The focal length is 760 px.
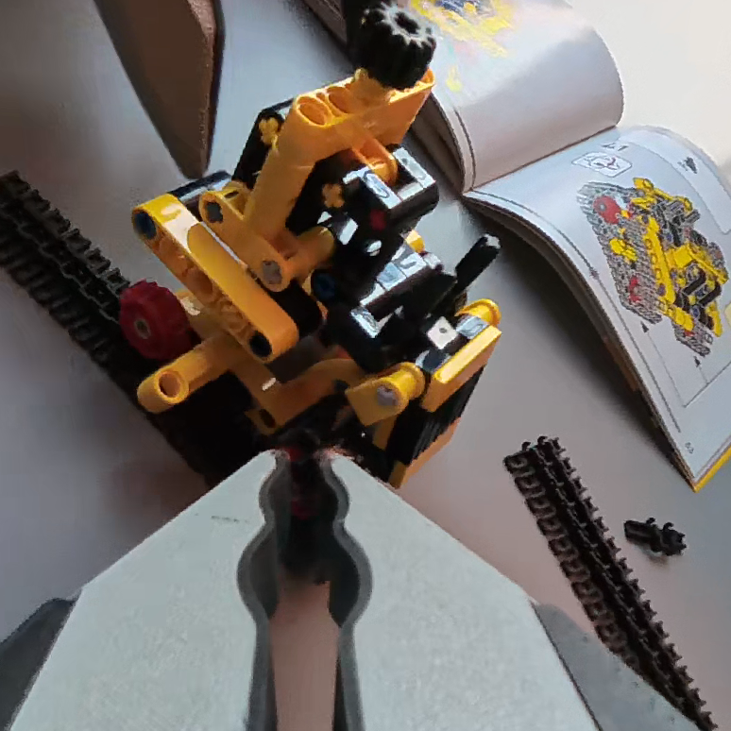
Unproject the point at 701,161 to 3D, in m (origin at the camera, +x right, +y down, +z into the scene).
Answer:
(0.119, -0.066, 0.309)

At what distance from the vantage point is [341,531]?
0.108 metres

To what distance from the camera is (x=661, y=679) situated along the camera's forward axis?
0.631ft

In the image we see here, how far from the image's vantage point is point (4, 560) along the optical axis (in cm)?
14.0

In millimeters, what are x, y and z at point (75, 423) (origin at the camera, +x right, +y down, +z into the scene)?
(-64, 15, 163)

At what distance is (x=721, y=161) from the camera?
0.359 m

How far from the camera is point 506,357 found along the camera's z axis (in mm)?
236

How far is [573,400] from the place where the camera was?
24.0 cm

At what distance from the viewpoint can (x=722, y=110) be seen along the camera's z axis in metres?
0.384

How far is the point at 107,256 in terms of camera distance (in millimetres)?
191

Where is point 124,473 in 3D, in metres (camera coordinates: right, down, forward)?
(-0.053, 0.025, 0.161)

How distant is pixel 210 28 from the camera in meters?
0.156
